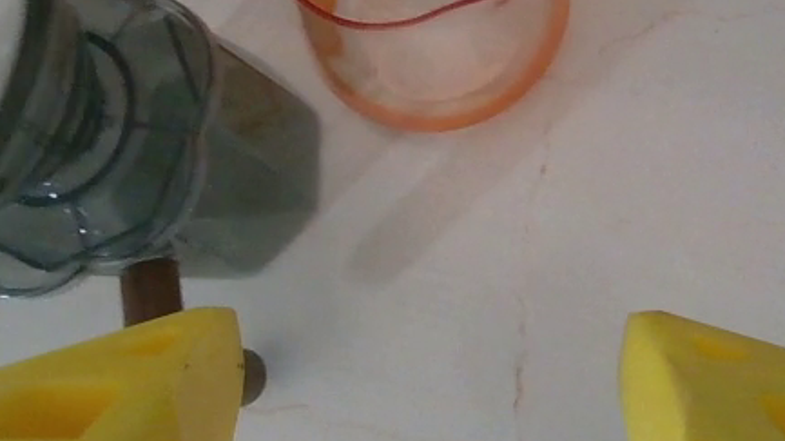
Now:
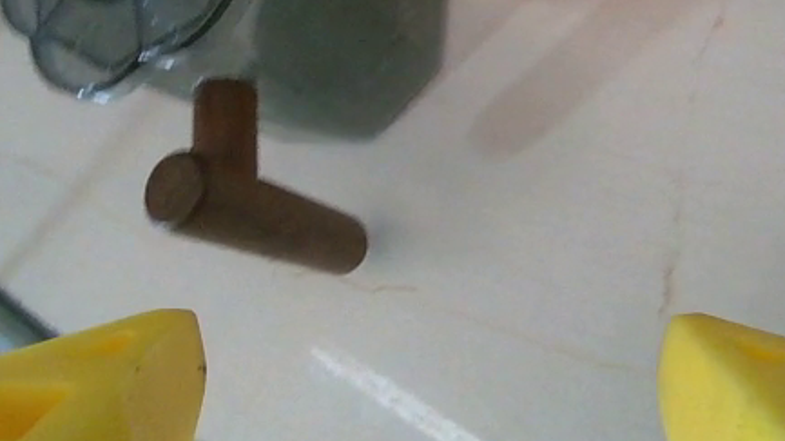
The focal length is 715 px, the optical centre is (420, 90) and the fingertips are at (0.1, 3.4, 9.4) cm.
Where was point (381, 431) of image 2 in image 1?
out of view
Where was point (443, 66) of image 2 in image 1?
[319, 205]
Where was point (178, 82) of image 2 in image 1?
[113, 269]
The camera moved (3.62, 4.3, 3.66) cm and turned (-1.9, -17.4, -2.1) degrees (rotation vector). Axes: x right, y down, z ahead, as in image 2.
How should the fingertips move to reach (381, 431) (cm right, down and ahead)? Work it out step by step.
Same point in image 1: out of view, so can't triangulate
Depth ~ 21.9 cm
Right of the camera = (x - centre x) * depth / focal length = (381 - 420) * 21.9 / 715 = -1.2 cm
Down from the camera = (y - centre y) * depth / focal length = (431 - 90) * 21.9 / 715 = 10.4 cm
From the fingertips = (right, down, depth) - fingertips = (-1.2, 10.4, 21.9) - (0.1, 3.4, 9.4) = (-1.3, 7.0, 12.5) cm
Between the fingers? no
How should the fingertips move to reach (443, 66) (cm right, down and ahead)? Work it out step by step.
Same point in image 1: (319, 205)
Lens distortion: small
With the camera's turn undone = (319, 205) rotated by (1.9, 17.4, 2.1) degrees = (534, 181)
Disparity in y = 181 - 66 = 115 px
Pixels from centre = 181 - 90 = 91 px
Depth = (focal length * move down - pixels from centre * move ahead) / disparity = (715 * 4.3 - 91 * 3.66) / 115 = (3074.5 - 333.06) / 115 = 2741.44 / 115 = 23.8 cm
Right of the camera = (x - centre x) * depth / focal length = (443 - 420) * 23.8 / 715 = 0.8 cm
Down from the camera = (y - centre y) * depth / focal length = (66 - 90) * 23.8 / 715 = -0.8 cm
From the fingertips = (right, down, depth) - fingertips = (0.8, -0.8, 23.8) - (0.1, 3.4, 9.4) = (0.7, -4.2, 14.4) cm
Between the fingers? no
